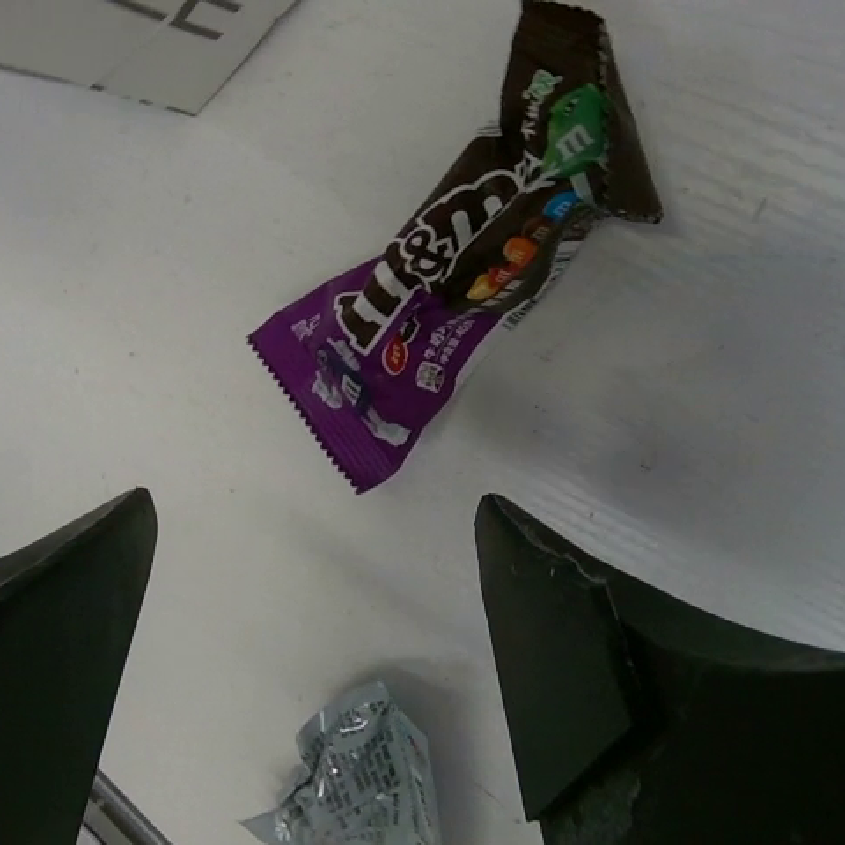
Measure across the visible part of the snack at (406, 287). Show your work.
True size ≈ 11.7 cm
Opposite edges: (292, 398), (618, 85)
Size in pixels = √((618 - 292)² + (398 - 85)²) = 452 px
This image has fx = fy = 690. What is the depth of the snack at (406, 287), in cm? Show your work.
Depth = focal length · true size / size in pixels = 690 · 11.7 / 452 = 17.9 cm
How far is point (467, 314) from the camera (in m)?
0.19
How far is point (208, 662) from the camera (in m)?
0.30
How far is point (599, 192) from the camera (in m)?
0.15
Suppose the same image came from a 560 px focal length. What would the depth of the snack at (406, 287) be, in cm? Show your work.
Depth = focal length · true size / size in pixels = 560 · 11.7 / 452 = 14.5 cm
